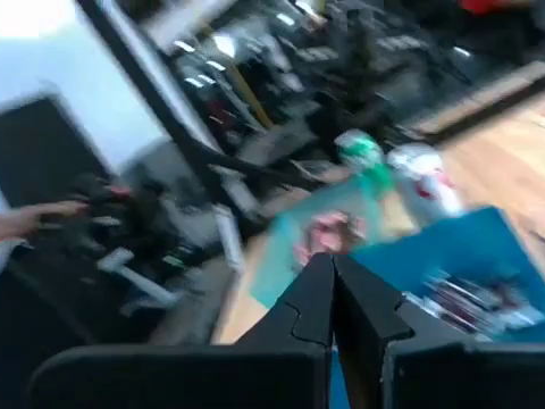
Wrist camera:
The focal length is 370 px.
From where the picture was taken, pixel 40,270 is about 7.1 feet away.
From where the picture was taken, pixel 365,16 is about 1.9 feet away.
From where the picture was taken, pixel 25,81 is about 8.0 feet away.
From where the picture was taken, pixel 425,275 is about 1.4 feet away.
